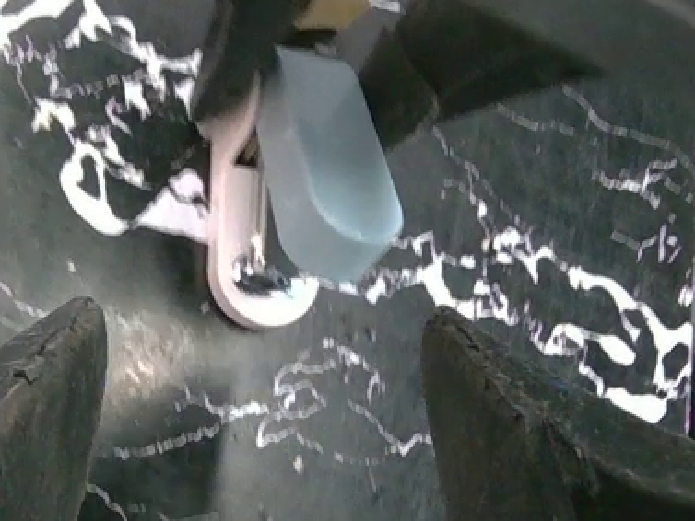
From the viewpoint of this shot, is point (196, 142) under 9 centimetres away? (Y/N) N
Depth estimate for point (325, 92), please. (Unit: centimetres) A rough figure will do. about 18 centimetres
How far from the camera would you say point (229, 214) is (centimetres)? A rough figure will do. about 19 centimetres
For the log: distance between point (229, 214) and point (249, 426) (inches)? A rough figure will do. about 2 inches
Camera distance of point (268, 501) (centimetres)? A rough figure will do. about 19 centimetres
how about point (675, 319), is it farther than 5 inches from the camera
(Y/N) Y
